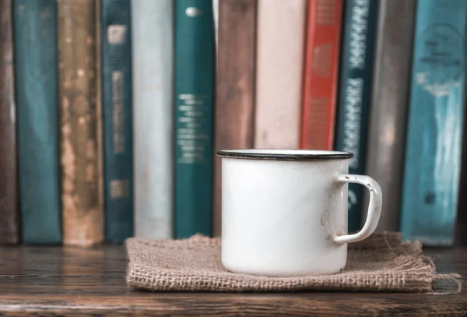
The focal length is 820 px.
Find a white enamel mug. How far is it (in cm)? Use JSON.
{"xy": [289, 210], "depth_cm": 52.3}
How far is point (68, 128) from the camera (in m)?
0.660
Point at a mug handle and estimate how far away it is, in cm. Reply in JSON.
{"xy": [371, 207], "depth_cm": 52.3}
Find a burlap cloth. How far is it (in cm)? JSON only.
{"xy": [212, 275], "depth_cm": 52.7}
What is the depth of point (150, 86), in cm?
65.7
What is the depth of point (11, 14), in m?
0.651
